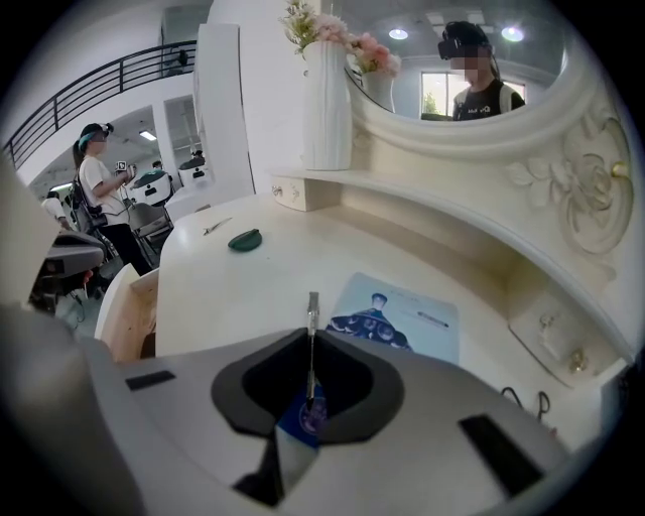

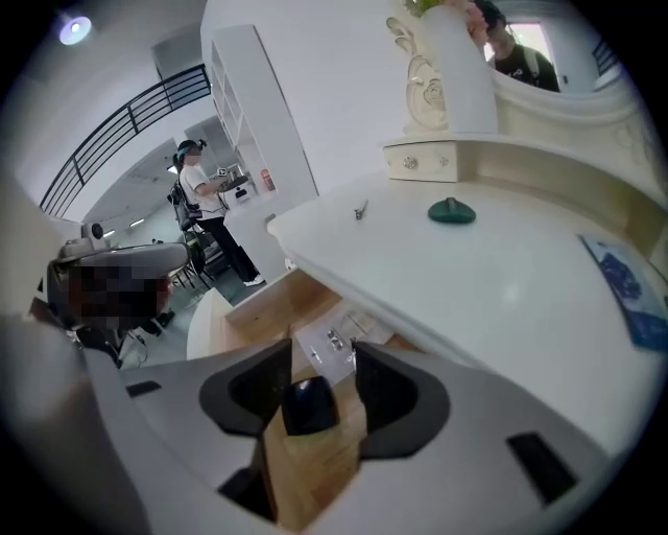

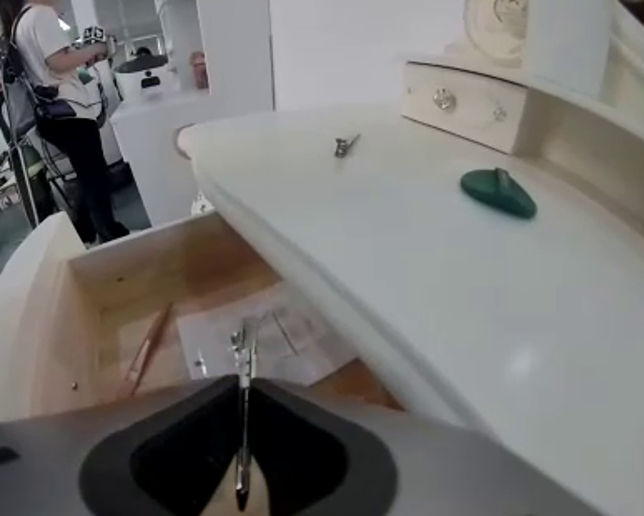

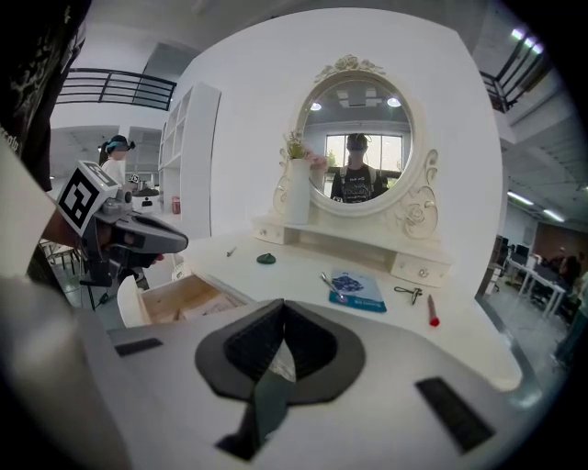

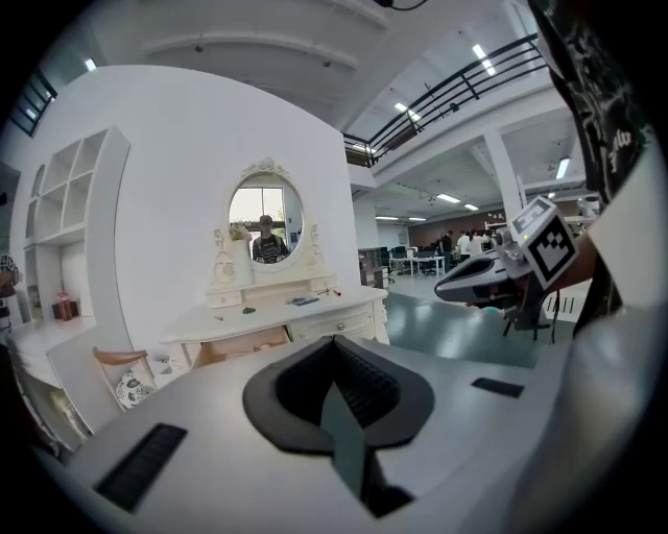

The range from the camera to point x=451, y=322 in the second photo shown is 76 millimeters.
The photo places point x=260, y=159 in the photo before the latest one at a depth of 669 millimeters.
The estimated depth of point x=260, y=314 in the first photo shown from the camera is 129 millimeters.
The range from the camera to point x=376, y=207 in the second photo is 229 millimeters.
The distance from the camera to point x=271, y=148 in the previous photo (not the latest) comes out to 616 millimeters.
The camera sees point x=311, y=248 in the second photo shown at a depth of 193 millimeters.
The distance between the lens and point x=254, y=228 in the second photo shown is 837 millimeters.
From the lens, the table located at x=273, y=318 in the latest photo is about 509 millimeters away.
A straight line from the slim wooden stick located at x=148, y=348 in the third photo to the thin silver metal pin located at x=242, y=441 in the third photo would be 155 millimeters long.
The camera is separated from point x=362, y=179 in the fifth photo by 2974 millimeters.
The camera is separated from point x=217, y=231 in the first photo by 274 millimeters.
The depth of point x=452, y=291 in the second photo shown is 89 millimeters.
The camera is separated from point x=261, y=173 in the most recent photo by 816 millimeters.
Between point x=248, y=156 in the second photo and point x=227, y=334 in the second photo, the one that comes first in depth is point x=227, y=334 in the second photo.
